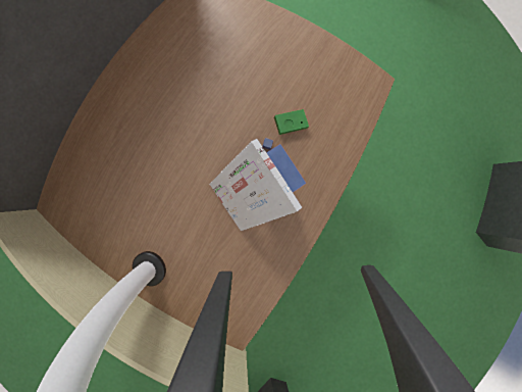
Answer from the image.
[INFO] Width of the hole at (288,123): 23 millimetres
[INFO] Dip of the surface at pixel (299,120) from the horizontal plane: 0°
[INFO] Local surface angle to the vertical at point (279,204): 31°
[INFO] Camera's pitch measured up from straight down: 5°
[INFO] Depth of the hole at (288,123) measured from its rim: 4 millimetres
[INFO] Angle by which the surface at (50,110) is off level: 90°
